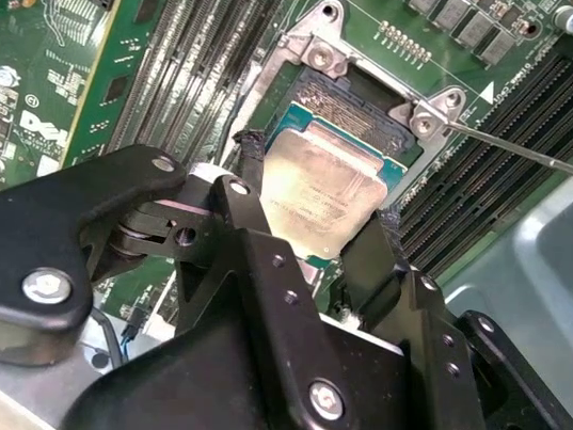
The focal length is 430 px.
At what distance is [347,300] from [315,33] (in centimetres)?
12.0

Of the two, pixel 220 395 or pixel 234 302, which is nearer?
pixel 220 395

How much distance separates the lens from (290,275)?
8.3 centimetres

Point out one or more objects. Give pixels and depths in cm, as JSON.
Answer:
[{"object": "thin locking lever", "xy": [537, 155], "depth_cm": 11.8}, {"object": "cpu", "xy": [324, 186], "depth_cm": 14.2}]

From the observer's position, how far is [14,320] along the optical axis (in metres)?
0.055

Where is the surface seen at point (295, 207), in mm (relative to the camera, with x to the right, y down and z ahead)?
(3, -3, 147)

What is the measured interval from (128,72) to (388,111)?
95mm

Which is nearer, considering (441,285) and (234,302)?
(234,302)

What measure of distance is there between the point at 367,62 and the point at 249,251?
0.095 m

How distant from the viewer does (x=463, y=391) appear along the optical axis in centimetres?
8.0

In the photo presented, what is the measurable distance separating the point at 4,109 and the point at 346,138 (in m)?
0.137

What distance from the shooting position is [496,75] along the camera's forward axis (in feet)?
0.505

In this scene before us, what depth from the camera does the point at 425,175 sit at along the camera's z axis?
176 mm

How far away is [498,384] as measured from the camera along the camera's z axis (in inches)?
3.92

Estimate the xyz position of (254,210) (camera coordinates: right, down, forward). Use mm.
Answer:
(-8, -1, 105)

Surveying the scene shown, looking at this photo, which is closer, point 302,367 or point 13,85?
point 302,367

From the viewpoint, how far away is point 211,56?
0.152 m

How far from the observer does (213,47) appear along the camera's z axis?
150 millimetres
